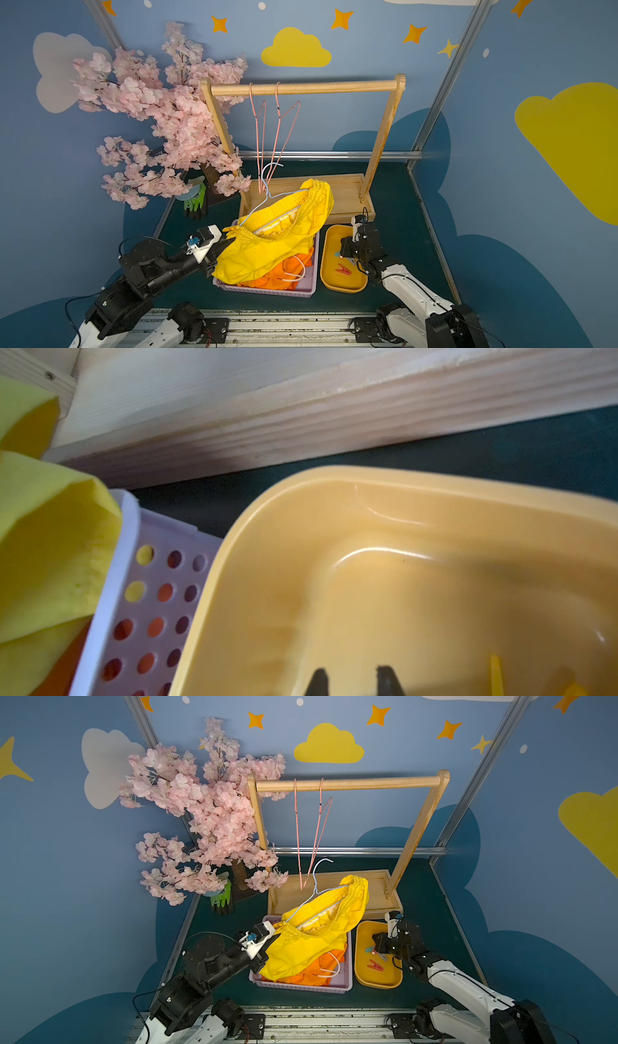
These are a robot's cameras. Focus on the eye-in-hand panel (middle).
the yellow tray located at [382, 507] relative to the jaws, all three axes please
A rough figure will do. 14 millimeters right / 36 millimeters up / 51 millimeters forward
